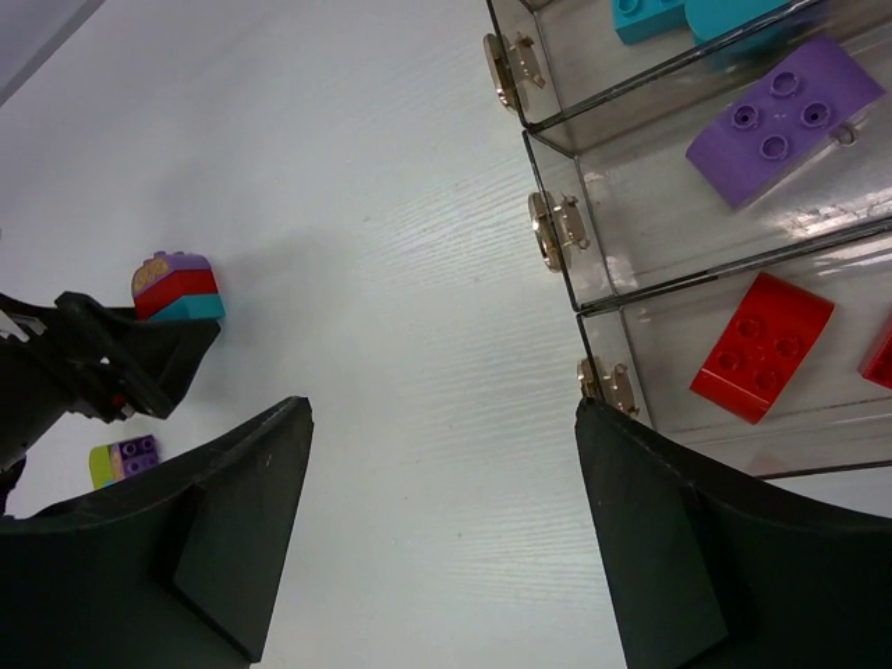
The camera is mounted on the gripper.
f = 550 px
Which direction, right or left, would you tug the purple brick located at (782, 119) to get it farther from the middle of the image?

right

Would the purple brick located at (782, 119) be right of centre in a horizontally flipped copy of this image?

no

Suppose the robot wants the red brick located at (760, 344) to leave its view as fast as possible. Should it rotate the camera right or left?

left

